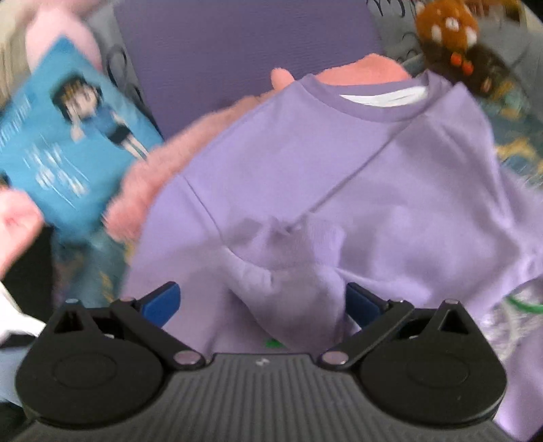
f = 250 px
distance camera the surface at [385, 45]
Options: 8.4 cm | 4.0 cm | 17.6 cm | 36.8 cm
36.8 cm
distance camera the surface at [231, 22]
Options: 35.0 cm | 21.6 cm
35.0 cm
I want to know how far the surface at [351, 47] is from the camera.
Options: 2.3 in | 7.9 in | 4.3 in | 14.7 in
14.7 in
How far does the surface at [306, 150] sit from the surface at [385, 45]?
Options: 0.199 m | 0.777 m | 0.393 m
0.393 m
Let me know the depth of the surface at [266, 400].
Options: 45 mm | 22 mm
45 mm
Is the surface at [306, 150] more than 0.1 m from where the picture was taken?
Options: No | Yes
Yes
